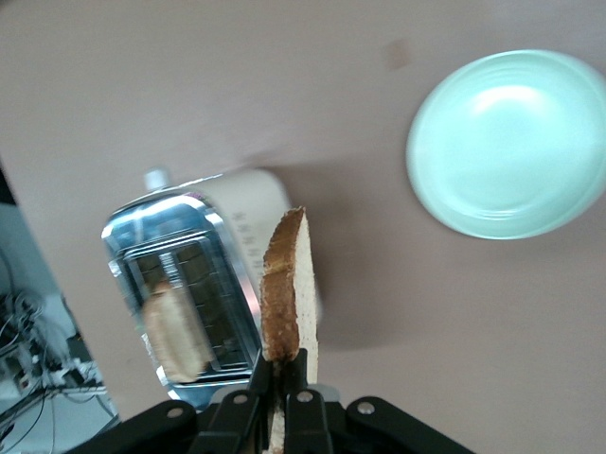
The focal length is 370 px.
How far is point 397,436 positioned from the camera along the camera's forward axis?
9.6 centimetres

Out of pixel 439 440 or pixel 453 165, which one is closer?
pixel 439 440

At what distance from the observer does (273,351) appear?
14.6cm

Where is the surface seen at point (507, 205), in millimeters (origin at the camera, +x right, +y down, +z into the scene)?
(233, -29, 421)

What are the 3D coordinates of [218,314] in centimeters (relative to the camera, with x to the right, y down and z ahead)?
(-9.2, 8.7, 38.2)

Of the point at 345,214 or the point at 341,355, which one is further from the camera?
the point at 341,355

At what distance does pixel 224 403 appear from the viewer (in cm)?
11.5

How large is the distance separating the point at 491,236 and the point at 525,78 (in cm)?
17.2

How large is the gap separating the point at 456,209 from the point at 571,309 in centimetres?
18.8

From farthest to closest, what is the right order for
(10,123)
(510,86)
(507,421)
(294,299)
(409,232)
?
(10,123), (507,421), (409,232), (510,86), (294,299)

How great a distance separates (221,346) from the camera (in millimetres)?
393

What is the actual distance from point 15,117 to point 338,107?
54.1 centimetres

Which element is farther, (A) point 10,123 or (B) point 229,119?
(A) point 10,123

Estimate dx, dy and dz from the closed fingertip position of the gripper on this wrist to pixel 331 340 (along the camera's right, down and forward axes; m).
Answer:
(0.049, 0.103, 0.386)

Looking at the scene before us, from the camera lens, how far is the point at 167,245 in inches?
14.10

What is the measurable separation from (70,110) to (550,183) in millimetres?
672

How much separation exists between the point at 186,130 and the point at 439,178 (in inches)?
13.77

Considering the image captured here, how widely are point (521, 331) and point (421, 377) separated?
14.9 cm

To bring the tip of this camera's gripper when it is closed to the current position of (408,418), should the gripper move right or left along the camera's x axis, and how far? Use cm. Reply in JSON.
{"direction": "right", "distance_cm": 4.0}

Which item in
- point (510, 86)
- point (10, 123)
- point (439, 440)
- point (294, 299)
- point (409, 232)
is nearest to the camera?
point (439, 440)

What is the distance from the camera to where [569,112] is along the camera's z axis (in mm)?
379

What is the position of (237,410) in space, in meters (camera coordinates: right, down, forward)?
(-0.021, 0.055, 0.111)

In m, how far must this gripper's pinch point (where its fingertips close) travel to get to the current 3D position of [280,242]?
0.057

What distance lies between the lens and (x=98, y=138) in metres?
0.565

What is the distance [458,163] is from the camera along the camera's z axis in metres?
0.424

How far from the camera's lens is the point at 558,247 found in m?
0.427

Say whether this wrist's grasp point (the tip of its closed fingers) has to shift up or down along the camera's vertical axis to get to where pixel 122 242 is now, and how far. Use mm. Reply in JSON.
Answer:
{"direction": "up", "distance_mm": 50}
